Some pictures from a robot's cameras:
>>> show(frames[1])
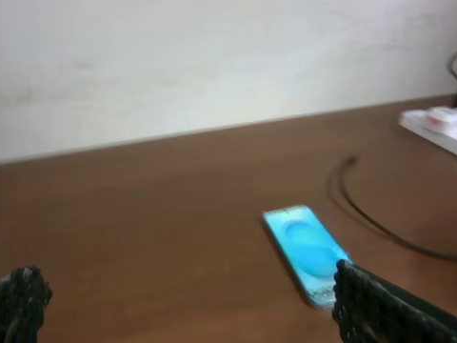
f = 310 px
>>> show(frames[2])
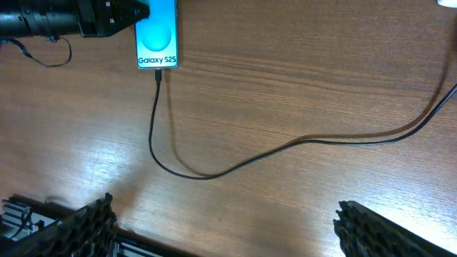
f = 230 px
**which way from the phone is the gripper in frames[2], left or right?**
Right.

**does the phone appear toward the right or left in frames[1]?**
Right.

